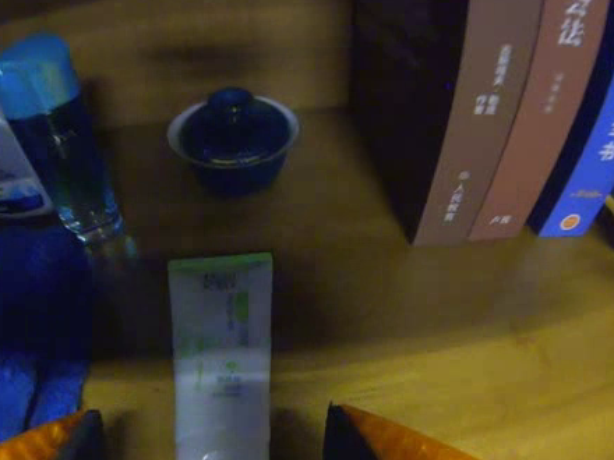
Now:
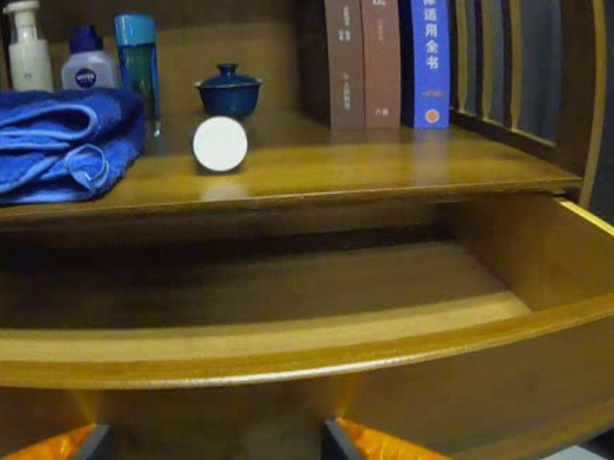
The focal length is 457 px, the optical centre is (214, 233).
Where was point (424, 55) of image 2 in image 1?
[603, 139]
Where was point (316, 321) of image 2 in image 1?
out of view
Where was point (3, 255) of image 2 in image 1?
out of view
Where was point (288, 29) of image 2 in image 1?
out of view
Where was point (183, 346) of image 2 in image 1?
out of view
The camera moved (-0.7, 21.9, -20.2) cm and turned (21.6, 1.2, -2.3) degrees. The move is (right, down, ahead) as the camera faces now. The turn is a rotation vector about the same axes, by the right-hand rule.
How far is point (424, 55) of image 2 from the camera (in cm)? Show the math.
In image 1: (603, 139)
Lens distortion: too large to triangulate
Depth by eye ≈ 38.0 cm
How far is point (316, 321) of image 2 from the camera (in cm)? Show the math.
In image 1: out of view, so can't triangulate
Depth by eye ≈ 32.6 cm
